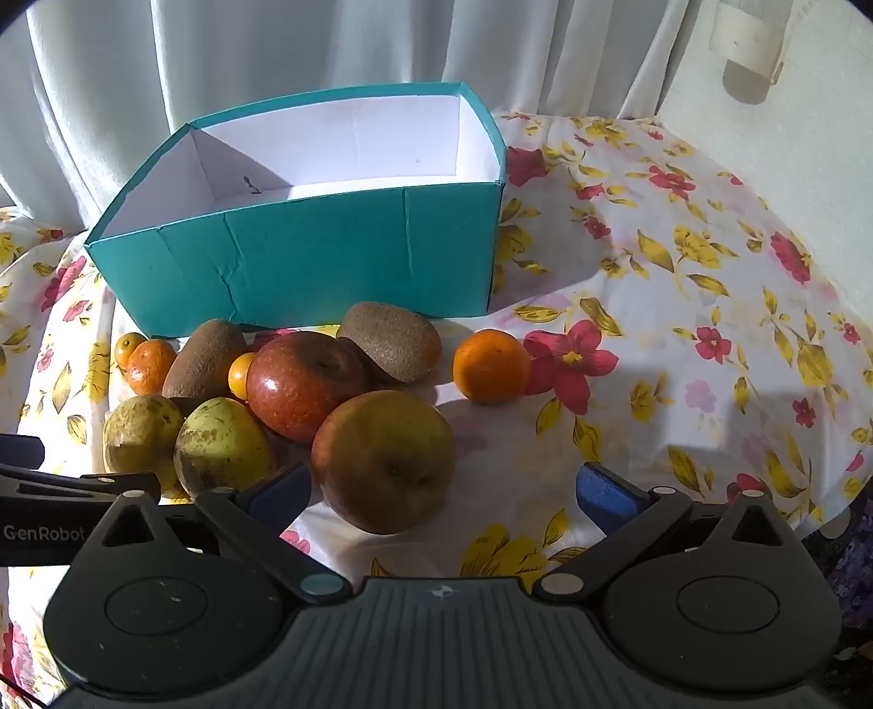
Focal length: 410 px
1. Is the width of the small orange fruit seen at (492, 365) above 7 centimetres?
No.
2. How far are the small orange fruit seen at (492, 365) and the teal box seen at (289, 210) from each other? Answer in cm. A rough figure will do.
They're about 14 centimetres apart.
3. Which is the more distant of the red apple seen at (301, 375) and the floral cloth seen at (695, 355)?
Farther: the floral cloth
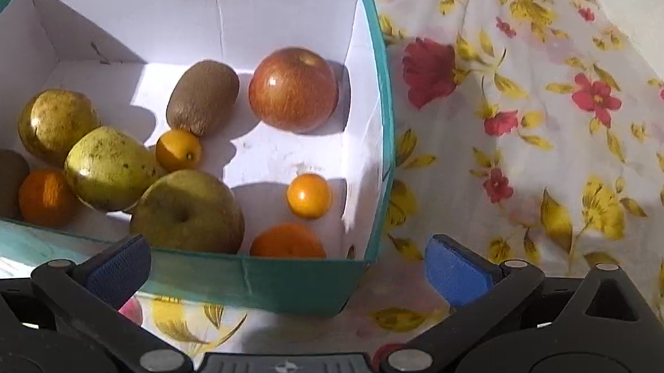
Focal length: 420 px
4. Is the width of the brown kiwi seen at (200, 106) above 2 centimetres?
Yes.
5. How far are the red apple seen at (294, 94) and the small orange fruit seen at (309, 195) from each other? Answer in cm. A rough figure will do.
They're about 7 centimetres apart.
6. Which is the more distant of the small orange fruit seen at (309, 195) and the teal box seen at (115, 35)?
Farther: the teal box
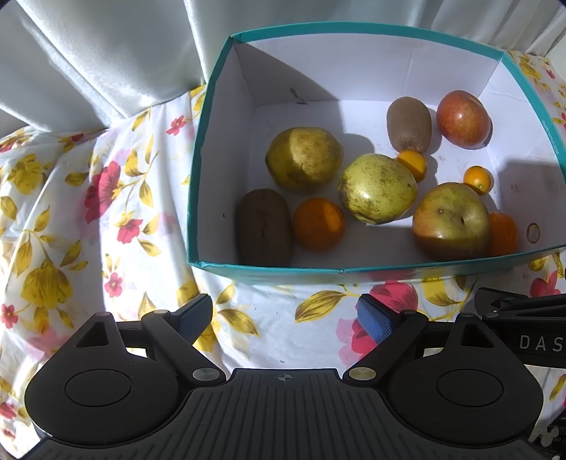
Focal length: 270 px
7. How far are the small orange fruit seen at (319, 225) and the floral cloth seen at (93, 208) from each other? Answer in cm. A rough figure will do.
They're about 29 centimetres apart.
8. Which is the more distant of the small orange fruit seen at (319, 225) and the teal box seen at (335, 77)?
Farther: the teal box
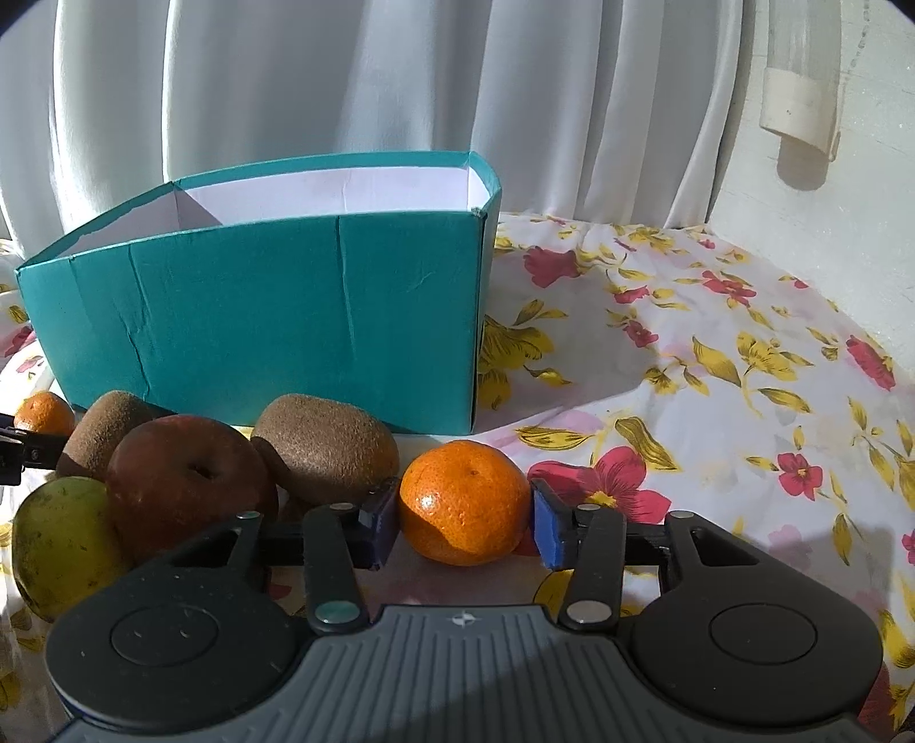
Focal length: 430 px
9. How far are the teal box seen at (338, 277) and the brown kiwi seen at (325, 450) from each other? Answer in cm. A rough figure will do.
They're about 6 centimetres apart.
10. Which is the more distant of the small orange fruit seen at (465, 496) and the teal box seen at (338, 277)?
Farther: the teal box
